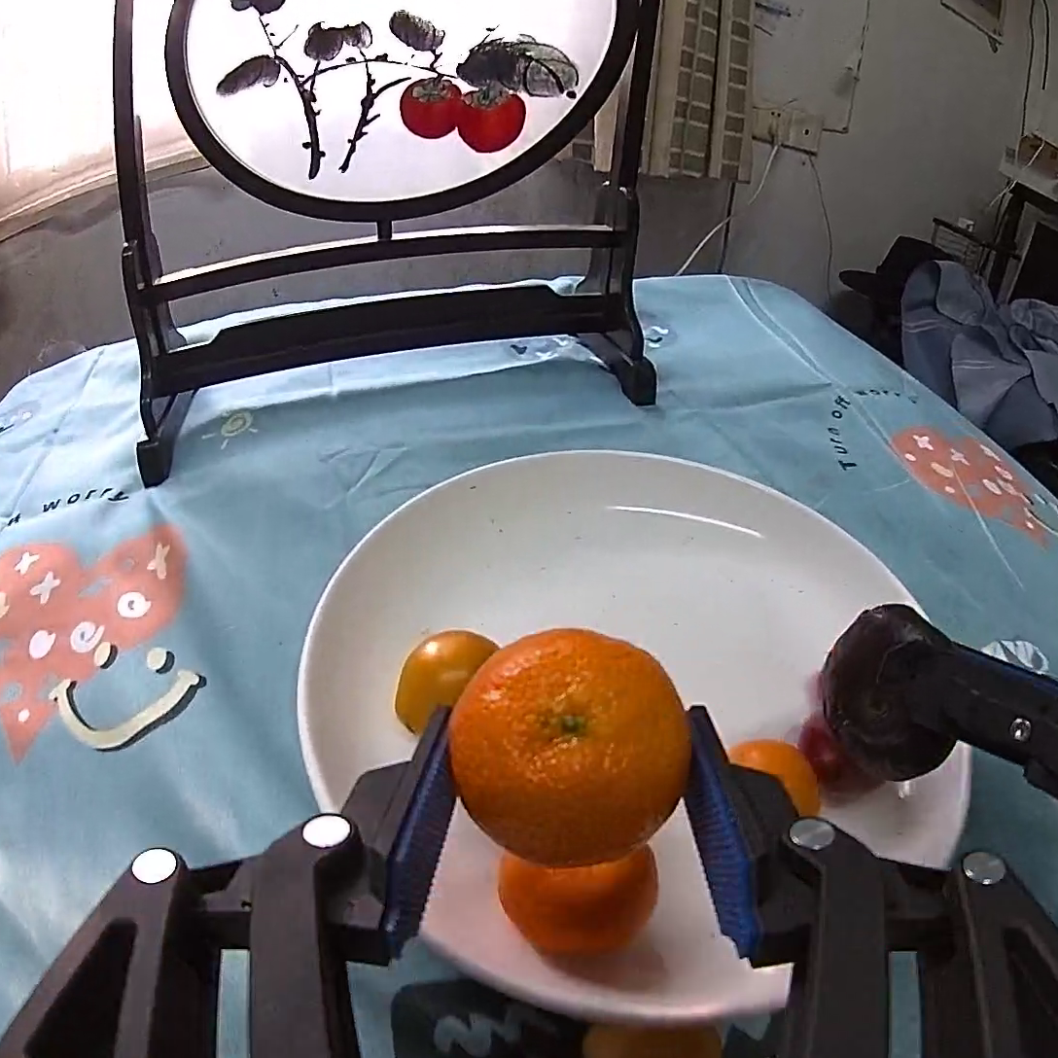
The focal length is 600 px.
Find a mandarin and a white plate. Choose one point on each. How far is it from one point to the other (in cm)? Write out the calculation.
Mandarin: at (569, 741), depth ≈ 9.3 cm
White plate: at (693, 561), depth ≈ 28.7 cm
Difference in the image plane ≈ 6.8 cm
Depth difference = 28.7 − 9.3 = 19.4 cm
Distance = √(difference in the image plane² + depth difference²) = √(6.8² + 19.4²) = 20.6 cm
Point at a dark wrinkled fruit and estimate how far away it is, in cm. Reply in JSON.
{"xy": [866, 676], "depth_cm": 13.6}
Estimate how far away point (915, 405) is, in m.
0.44
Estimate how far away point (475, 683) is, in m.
0.10
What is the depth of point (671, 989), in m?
0.13
